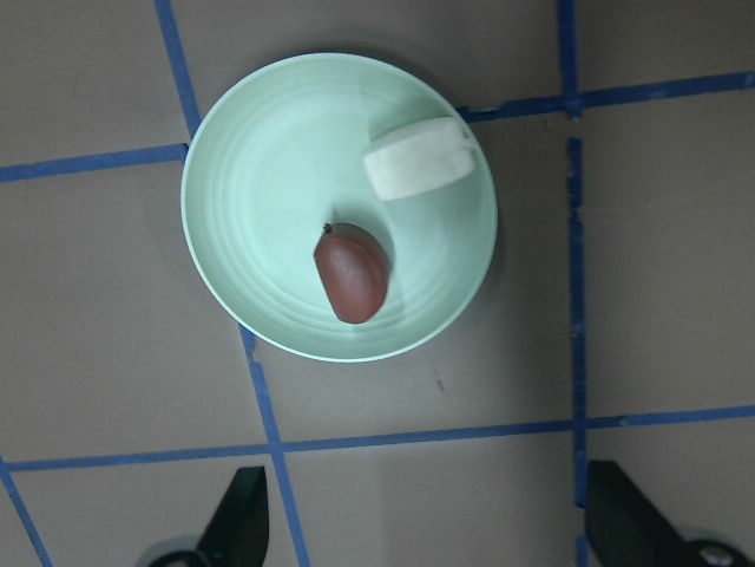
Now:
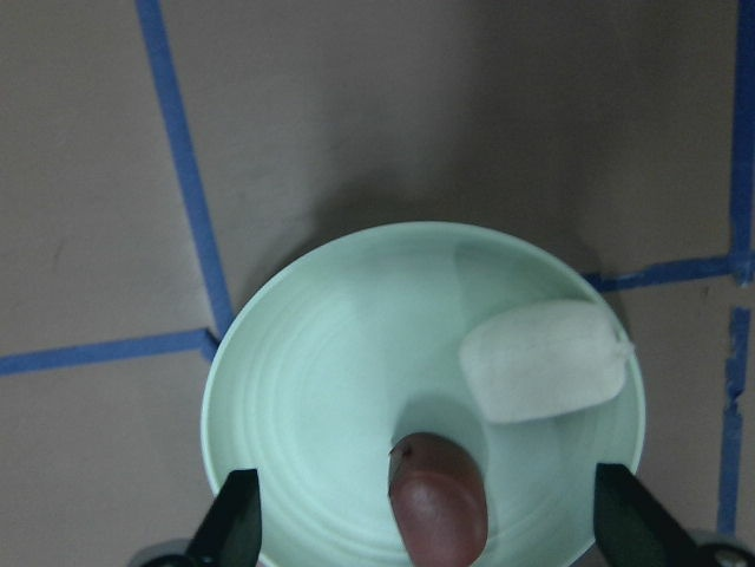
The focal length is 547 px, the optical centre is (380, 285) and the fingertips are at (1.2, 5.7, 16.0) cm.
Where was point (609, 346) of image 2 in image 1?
[457, 140]
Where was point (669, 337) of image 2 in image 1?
[522, 158]
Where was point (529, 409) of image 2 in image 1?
[406, 188]
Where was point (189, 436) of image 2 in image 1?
[175, 227]
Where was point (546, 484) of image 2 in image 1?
[437, 272]
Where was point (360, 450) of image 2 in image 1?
[300, 240]
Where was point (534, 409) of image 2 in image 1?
[410, 188]
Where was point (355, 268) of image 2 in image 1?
[288, 93]
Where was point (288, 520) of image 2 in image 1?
[250, 292]
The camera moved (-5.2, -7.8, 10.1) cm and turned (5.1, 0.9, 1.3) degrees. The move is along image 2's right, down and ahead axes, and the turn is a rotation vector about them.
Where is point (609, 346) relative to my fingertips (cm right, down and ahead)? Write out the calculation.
Same point in image 1: (457, 140)
Lens distortion: small
Corrected for the turn = (457, 140) rotated by (-5.1, -0.9, -1.3) degrees = (444, 190)
Disparity in x = 444 - 609 = -165 px
Pixels from centre = 444 - 380 = 64 px
Depth = (focal length * move right - pixels from centre * move ahead) / disparity = (547 * (-5.2) - 64 * 10.1) / (-165) = (-2844.4 - 646.4) / (-165) = -3490.8 / (-165) = 21.2 cm
Right of the camera = (x - centre x) * depth / focal length = (609 - 380) * 21.2 / 547 = 8.9 cm
Down from the camera = (y - centre y) * depth / focal length = (346 - 285) * 21.2 / 547 = 2.4 cm
Offset = (right, down, depth) - fingertips = (8.9, 2.4, 21.2) - (1.2, 5.7, 16.0) = (7.7, -3.3, 5.2) cm
Between the fingers? no
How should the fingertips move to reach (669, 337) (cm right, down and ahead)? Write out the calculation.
Same point in image 1: (522, 158)
Lens distortion: small
Corrected for the turn = (522, 158) rotated by (-5.1, -0.9, -1.3) degrees = (508, 206)
Disparity in x = 508 - 669 = -161 px
Pixels from centre = 508 - 380 = 128 px
Depth = (focal length * move right - pixels from centre * move ahead) / disparity = (547 * (-5.2) - 128 * 10.1) / (-161) = (-2844.4 - 1292.8) / (-161) = -4137.2 / (-161) = 25.7 cm
Right of the camera = (x - centre x) * depth / focal length = (669 - 380) * 25.7 / 547 = 13.6 cm
Down from the camera = (y - centre y) * depth / focal length = (337 - 285) * 25.7 / 547 = 2.4 cm
Offset = (right, down, depth) - fingertips = (13.6, 2.4, 25.7) - (1.2, 5.7, 16.0) = (12.4, -3.3, 9.7) cm
Between the fingers? no
